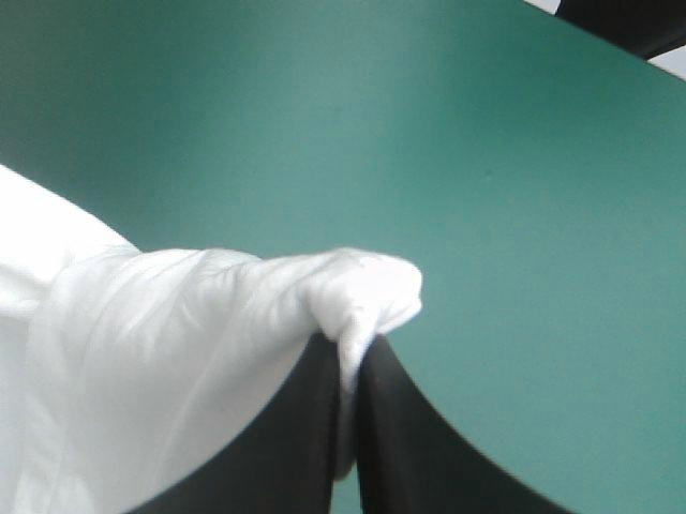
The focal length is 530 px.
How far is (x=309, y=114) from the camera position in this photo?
12.45 inches

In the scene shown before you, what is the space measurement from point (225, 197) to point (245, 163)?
24 millimetres

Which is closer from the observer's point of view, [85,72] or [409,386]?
[409,386]

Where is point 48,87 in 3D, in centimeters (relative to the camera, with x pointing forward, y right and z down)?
(28.6, -15.7, -7.8)

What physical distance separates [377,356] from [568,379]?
24.4 cm

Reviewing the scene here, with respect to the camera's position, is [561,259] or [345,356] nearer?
[345,356]

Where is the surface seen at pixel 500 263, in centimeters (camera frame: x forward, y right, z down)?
(31.7, 9.4, 1.9)

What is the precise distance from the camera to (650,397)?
315 millimetres

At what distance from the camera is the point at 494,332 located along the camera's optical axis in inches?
11.98

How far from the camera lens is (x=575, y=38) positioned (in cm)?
37.5

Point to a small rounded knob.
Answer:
(364, 295)

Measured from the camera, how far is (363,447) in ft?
0.32

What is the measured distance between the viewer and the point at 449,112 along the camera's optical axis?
0.34 metres

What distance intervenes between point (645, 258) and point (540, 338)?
96 millimetres

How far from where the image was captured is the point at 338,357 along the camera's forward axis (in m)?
0.10

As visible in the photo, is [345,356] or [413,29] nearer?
[345,356]

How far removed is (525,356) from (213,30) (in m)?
0.26

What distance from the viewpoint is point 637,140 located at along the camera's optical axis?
365 mm
